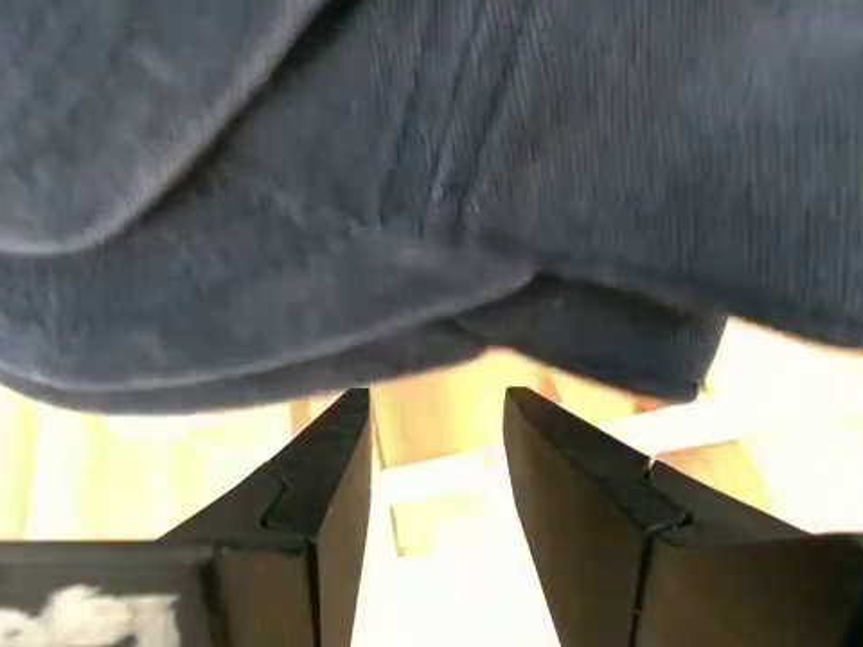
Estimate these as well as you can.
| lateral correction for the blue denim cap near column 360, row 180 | left |
